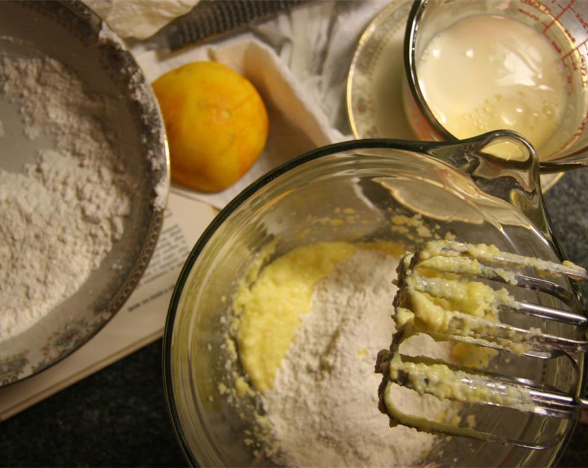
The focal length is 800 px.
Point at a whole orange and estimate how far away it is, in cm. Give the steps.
Position in the image: (210, 123)
Edge pixels: (196, 62), (224, 188)
Span in pixels = sqrt((224 - 196)^2 + (188 - 62)^2) = 129 px
Physical span: about 7.6 cm
Distance = focal length * physical span / span in pixels = 800 * 7.6 / 129 = 47.1 cm
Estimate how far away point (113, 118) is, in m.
0.453
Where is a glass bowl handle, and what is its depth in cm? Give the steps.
Position in the image: (500, 171)
Edge pixels: (427, 143), (560, 250)
Span in pixels = sqrt((560 - 427)^2 + (250 - 143)^2) = 171 px
Physical span: about 7.9 cm
Distance = focal length * physical span / span in pixels = 800 * 7.9 / 171 = 37.0 cm
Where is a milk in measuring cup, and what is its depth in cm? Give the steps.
Position in the image: (493, 78)
Edge pixels: (420, 57), (565, 99)
Span in pixels = sqrt((565 - 420)^2 + (99 - 57)^2) = 151 px
Physical span: about 8.4 cm
Distance = focal length * physical span / span in pixels = 800 * 8.4 / 151 = 44.5 cm
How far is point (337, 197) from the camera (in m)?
0.450
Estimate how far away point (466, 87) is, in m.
0.447
